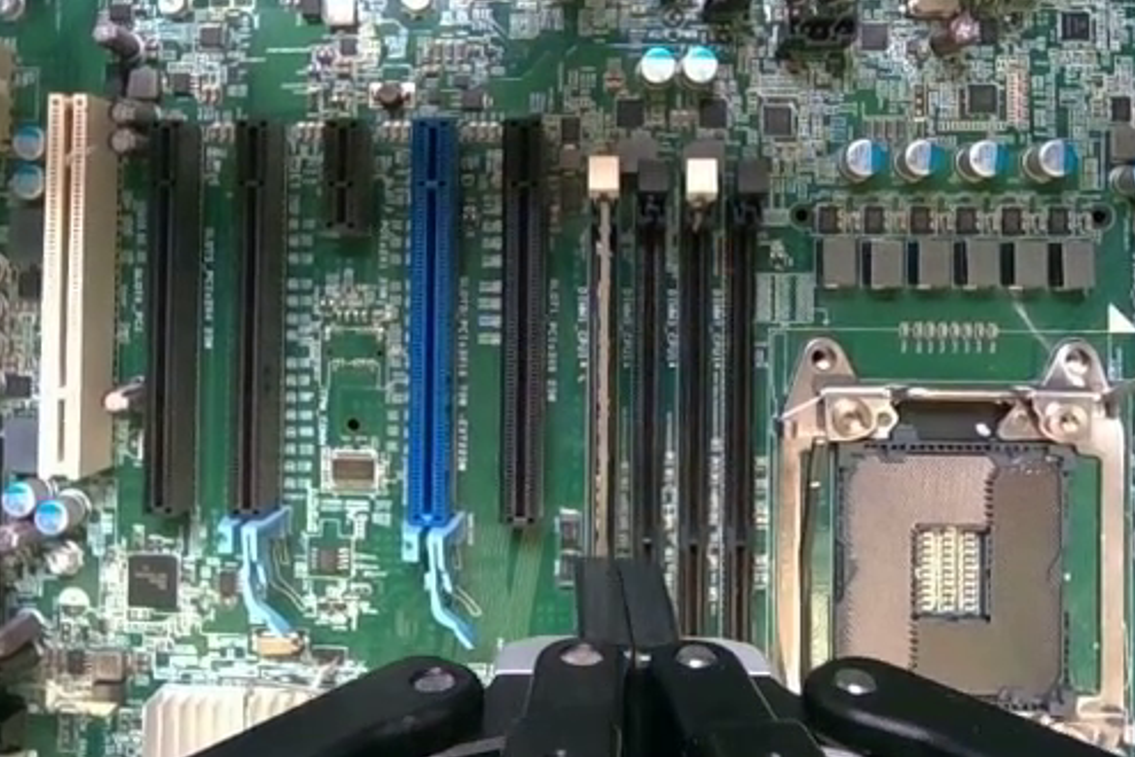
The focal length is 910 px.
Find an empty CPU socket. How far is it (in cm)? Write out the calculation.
Pixel: (948, 540)
Opposite edges: (837, 570), (1060, 575)
Apparent size = √((1060 - 837)² + (575 - 570)²) = 223 px
Physical size ≈ 4.9 cm
Distance from the camera = focal length · physical size / apparent size = 910 · 4.9 / 223 = 20.0 cm
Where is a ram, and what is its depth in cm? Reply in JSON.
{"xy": [604, 354], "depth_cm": 20.4}
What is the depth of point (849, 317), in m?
0.205
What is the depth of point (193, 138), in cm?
21.1
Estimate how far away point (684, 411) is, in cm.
20.5
